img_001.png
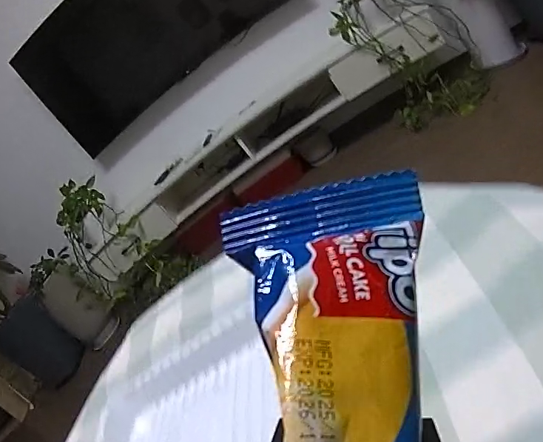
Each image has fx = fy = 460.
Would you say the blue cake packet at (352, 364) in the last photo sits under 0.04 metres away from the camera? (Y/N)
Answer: N
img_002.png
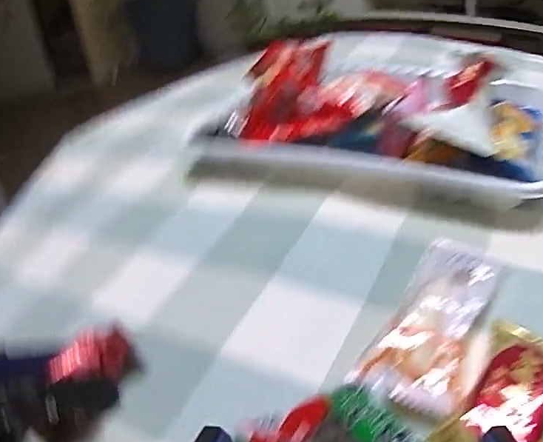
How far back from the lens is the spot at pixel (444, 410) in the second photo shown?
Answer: approx. 0.16 metres
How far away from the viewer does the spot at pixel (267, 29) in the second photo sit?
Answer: approx. 2.39 metres
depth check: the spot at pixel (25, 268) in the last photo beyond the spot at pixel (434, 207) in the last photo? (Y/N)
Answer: Y
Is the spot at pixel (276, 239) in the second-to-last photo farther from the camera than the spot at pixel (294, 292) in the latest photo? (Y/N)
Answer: N
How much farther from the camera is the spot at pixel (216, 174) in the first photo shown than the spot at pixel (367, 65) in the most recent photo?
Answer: 1.91 metres
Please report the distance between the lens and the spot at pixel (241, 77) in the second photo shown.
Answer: approx. 0.60 metres
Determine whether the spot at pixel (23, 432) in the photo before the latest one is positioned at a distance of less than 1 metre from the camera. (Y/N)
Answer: N
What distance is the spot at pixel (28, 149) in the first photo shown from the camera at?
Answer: approx. 2.50 metres
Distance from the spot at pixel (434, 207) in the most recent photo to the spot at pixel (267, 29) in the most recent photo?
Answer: approx. 2.38 metres
